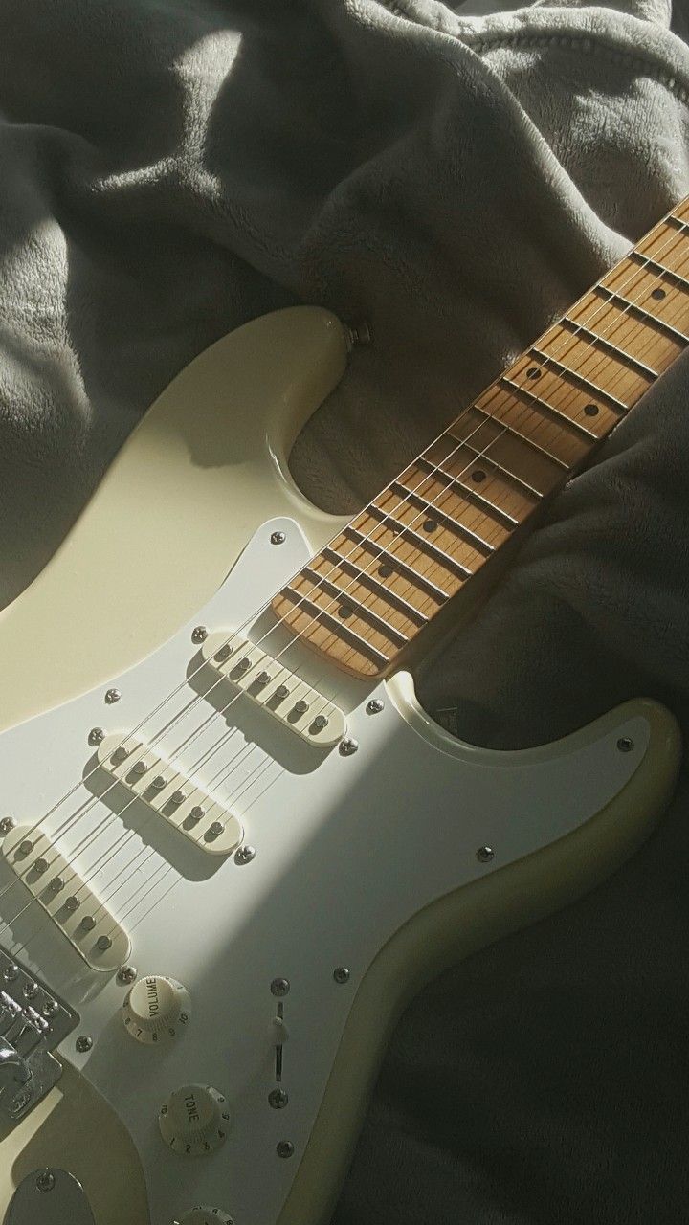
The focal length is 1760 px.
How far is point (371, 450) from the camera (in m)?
0.885
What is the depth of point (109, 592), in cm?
79.3
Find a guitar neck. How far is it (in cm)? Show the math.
Pixel: (493, 463)
Edge pixels: (321, 651), (688, 199)
Span in the image = √((688 − 321)² + (651 − 199)²) = 582 px
Physical span ≈ 27.0 cm
Distance = focal length × physical span ÷ span in the image = 1760 × 27.0 ÷ 582 = 81.6 cm
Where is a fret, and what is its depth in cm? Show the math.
Pixel: (627, 335)
Edge pixels: (576, 304), (672, 362)
Span in the image = √((672 − 576)² + (362 − 304)²) = 112 px
Physical span ≈ 5.3 cm
Distance = focal length × physical span ÷ span in the image = 1760 × 5.3 ÷ 112 = 83.3 cm
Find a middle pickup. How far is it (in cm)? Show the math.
Pixel: (170, 792)
Edge pixels: (103, 740), (238, 845)
Span in the image = √((238 − 103)² + (845 − 740)²) = 171 px
Physical span ≈ 7.2 cm
Distance = focal length × physical span ÷ span in the image = 1760 × 7.2 ÷ 171 = 74.1 cm
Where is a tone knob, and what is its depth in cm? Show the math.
Pixel: (194, 1120)
Edge pixels: (177, 1151), (211, 1088)
Span in the image = √((211 − 177)² + (1151 − 1088)²) = 72 px
Physical span ≈ 2.8 cm
Distance = focal length × physical span ÷ span in the image = 1760 × 2.8 ÷ 72 = 68.4 cm
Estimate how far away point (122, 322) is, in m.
0.884
